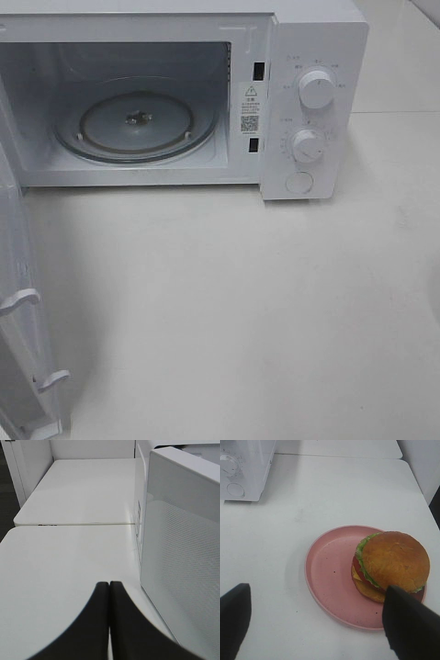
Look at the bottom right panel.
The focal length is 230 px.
- If you measured from the camera, would the burger seen at (391,566) or the pink plate seen at (330,578) be closer?
- the burger
- Please tell me the depth of the point at (262,521) as seen from the camera.
- about 487 millimetres
- For the point at (358,531) and the point at (323,469), which is farther from the camera?
- the point at (323,469)
